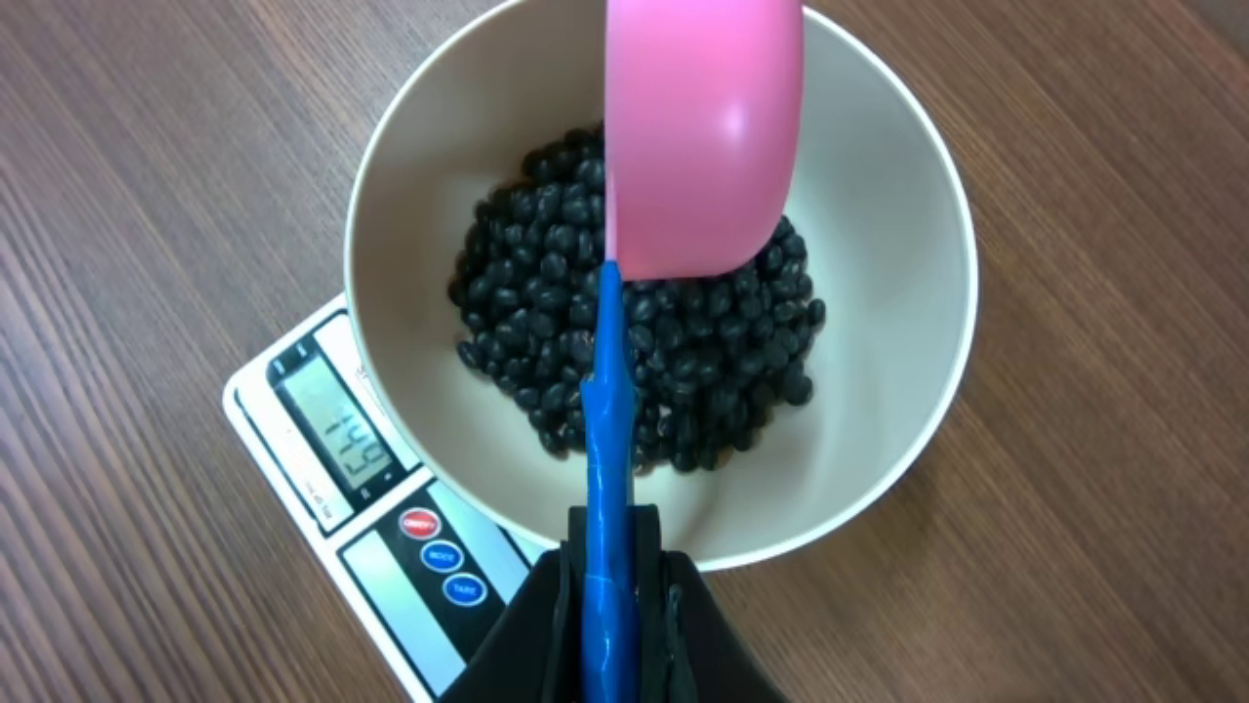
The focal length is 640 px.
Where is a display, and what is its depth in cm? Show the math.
Pixel: (358, 452)
Endpoints: (301, 368), (371, 477)
Span in the image = sqrt((371 - 301)^2 + (477 - 368)^2) = 130 px
True span: about 5.0 cm
Depth = focal length * true span / span in the image = 640 * 5.0 / 130 = 24.6 cm
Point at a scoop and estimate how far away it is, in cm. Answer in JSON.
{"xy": [705, 55], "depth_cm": 11.0}
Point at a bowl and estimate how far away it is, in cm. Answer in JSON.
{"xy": [504, 86], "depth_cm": 19.7}
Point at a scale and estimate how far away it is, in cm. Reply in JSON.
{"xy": [426, 565], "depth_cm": 22.7}
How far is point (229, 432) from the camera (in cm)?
25.2
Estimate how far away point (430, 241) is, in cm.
20.2
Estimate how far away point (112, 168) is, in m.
0.273
